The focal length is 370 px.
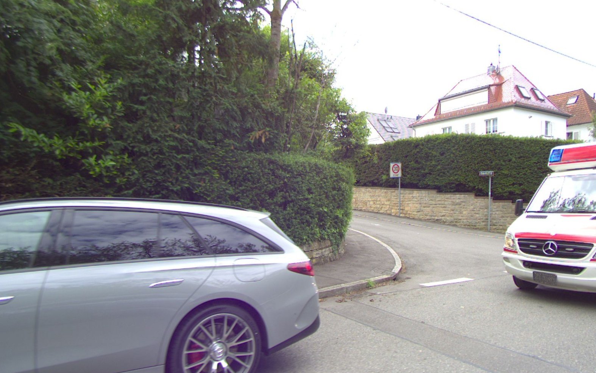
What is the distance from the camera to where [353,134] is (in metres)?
9.66

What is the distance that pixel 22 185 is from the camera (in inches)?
212

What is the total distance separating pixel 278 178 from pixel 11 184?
14.9 feet

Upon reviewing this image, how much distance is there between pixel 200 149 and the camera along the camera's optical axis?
673 cm

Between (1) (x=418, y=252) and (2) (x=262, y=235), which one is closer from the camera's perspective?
(2) (x=262, y=235)

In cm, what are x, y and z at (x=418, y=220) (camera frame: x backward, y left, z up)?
(-2041, -655, -176)

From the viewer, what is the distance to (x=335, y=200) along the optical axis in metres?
9.52

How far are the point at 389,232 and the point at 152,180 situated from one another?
1096cm

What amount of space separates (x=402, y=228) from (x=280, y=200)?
33.5ft

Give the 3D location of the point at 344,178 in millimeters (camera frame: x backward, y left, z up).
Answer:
(-9658, -1184, 201)

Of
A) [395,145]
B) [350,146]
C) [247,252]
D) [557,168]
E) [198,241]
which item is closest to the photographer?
[198,241]

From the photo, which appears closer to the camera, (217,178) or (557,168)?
(217,178)

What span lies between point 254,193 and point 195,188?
1157mm

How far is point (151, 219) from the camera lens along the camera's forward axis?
2.85 meters

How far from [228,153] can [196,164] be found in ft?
2.09

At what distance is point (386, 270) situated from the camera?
8399 millimetres

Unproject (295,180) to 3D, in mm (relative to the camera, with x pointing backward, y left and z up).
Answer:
(-7659, 45, 121)

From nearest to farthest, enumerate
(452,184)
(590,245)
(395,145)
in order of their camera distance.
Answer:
(590,245), (452,184), (395,145)

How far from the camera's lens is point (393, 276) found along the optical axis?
8.51 metres

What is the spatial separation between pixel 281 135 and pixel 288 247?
4.33 m

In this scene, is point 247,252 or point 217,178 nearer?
point 247,252

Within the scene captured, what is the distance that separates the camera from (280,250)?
10.9 feet

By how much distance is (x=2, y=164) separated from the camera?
18.0ft
